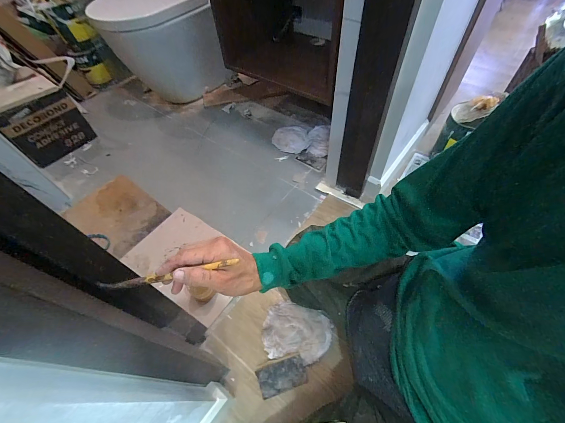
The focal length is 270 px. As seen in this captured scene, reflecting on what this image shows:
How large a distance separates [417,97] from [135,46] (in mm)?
1156

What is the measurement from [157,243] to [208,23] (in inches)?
35.67

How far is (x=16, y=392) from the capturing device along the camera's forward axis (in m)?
0.184

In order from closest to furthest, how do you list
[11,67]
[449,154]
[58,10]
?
1. [449,154]
2. [11,67]
3. [58,10]

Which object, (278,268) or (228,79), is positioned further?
(228,79)

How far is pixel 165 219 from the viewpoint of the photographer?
0.978 m

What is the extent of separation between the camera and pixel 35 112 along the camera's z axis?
1.049 metres

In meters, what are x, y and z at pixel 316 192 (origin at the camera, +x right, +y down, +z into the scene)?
(0.131, -0.073, 1.021)

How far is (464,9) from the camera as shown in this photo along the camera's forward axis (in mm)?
775

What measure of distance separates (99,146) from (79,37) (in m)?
0.610

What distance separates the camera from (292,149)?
1.161m

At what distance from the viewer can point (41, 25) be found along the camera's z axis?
1.463 m

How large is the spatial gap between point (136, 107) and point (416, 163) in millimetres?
1381

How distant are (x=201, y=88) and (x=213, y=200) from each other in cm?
74.1

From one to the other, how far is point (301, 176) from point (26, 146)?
3.653 feet

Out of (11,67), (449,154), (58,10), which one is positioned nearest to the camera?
(449,154)

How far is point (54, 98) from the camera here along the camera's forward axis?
3.528 feet

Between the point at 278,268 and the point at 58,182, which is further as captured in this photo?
the point at 58,182

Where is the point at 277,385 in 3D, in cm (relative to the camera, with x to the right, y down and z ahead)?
(-1.3, 42.7, 65.3)

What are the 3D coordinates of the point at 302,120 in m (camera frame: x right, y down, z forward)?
(0.095, -0.440, 1.285)

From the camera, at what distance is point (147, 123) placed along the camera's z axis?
131.9 centimetres

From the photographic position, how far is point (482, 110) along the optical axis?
84.5 centimetres
